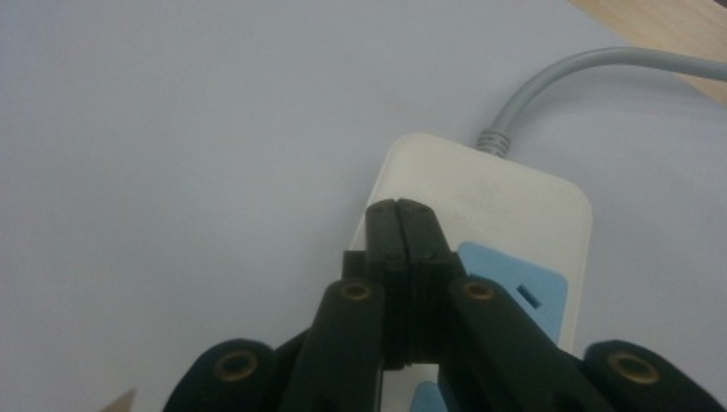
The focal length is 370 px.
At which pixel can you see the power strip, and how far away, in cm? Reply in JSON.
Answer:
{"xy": [504, 201], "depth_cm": 12.2}

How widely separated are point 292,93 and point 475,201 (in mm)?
97

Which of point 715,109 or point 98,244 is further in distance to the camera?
point 715,109

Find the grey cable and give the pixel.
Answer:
[549,81]

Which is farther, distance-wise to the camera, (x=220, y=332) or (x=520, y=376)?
(x=220, y=332)

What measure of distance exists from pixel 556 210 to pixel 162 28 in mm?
193

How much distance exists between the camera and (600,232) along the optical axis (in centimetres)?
15.1

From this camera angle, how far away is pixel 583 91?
17.6 cm

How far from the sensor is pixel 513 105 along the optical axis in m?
0.150

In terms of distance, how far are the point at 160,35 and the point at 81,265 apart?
112 mm

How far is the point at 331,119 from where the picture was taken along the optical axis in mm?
166

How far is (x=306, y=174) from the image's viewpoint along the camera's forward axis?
0.156 metres

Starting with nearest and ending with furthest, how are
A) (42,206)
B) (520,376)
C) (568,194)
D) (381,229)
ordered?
(520,376) < (381,229) < (568,194) < (42,206)

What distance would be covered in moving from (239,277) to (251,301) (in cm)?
1.0

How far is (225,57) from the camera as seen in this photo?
0.176 metres

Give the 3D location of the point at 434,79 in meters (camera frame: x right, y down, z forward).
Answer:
(0.034, -0.059, 0.175)

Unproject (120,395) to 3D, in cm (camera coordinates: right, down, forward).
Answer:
(-8.1, 6.4, 12.4)

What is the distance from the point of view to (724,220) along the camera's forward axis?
155 mm

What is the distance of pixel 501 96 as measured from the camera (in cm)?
17.4
